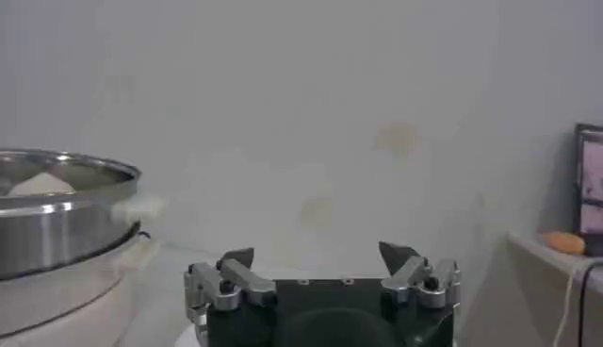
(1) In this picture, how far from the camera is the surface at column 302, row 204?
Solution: Somewhere near 681 mm.
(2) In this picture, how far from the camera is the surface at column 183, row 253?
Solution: Somewhere near 689 mm.
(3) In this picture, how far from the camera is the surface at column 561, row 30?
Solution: Somewhere near 613 mm.
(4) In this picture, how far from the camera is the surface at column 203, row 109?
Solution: Somewhere near 661 mm.
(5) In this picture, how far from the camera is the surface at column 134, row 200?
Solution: Somewhere near 368 mm.
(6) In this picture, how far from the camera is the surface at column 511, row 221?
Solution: Somewhere near 676 mm.
